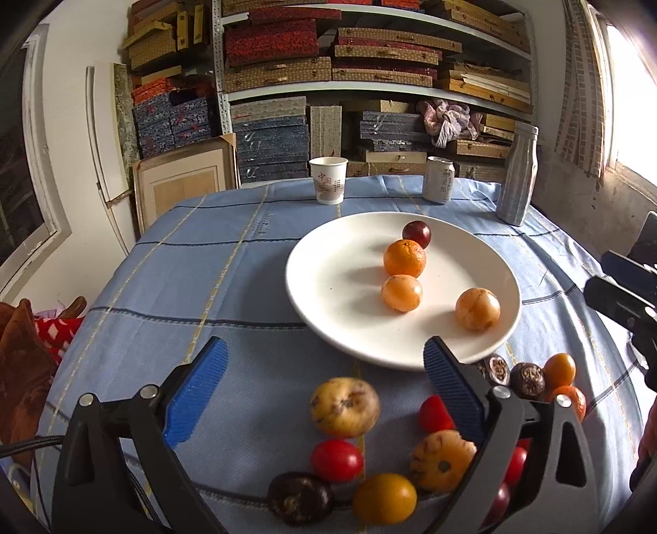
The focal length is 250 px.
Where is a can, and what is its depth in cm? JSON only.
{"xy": [439, 171], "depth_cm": 43.4}
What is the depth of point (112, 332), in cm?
21.7
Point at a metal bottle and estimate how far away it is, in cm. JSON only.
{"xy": [521, 164], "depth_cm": 33.8}
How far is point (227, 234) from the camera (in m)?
0.398
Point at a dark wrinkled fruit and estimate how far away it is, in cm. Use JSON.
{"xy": [528, 380], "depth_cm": 14.3}
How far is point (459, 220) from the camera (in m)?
0.415
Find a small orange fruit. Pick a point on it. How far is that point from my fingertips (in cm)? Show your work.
Where the fingertips would meet: pixel (324, 336), depth ≈ 13.1 cm
Small orange fruit: pixel (405, 256), depth ≈ 25.2 cm
Ahead = object depth - fingertip depth = 25.2 - 13.1 = 12.1 cm
Right of the fingertips ≈ 8.3 cm
Down from the fingertips ≈ -4.9 cm
Straight-line distance = √(ahead² + right² + down²) = √(12.1² + 8.3² + (-4.9)²) = 15.5 cm
